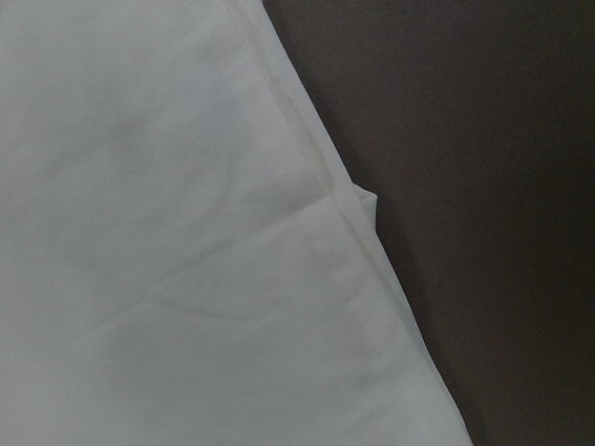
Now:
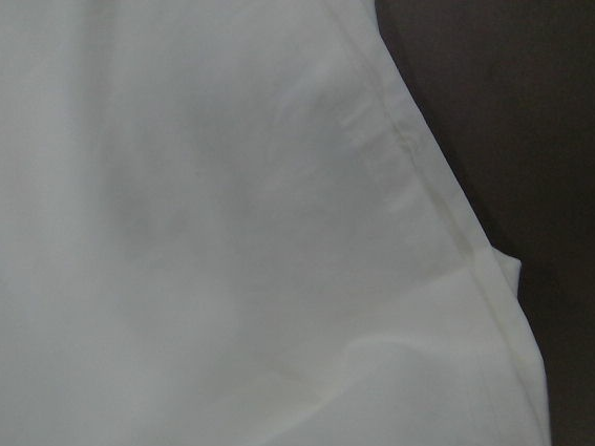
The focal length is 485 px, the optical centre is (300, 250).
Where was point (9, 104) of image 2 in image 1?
out of view
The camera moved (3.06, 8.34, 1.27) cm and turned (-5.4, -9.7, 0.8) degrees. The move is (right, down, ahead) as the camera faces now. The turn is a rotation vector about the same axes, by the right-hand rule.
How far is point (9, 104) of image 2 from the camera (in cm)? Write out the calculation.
Match in image 1: out of view, so can't triangulate
Estimated depth ≈ 28.2 cm
